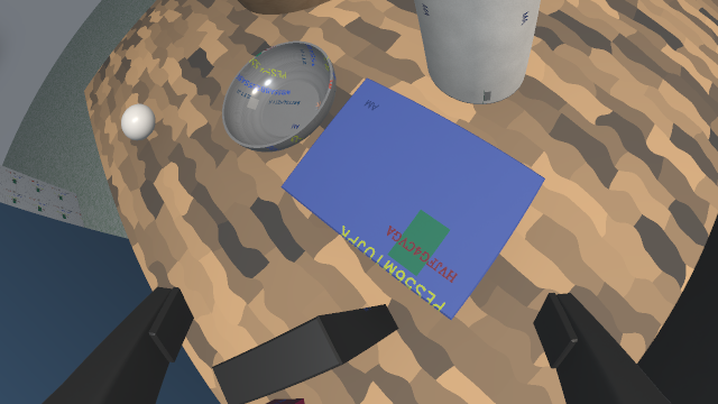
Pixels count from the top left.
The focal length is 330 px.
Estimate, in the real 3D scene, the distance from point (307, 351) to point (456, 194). 9.1 centimetres
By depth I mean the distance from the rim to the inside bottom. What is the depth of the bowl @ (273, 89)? 2.7 centimetres
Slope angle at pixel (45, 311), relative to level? 90 deg
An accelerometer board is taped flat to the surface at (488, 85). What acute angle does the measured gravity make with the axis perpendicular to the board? 90 deg
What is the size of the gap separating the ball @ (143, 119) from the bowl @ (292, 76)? 11.9 centimetres
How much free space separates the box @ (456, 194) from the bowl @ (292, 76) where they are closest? 3.2 centimetres
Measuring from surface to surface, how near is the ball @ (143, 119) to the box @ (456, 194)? 22.1 centimetres
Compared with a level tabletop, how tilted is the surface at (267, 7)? 84 deg
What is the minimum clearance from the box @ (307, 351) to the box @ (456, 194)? 2.1 centimetres
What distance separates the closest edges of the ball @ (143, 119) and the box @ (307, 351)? 26.9 centimetres
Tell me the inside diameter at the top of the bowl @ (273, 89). 9.1 centimetres
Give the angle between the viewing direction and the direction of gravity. 22 deg
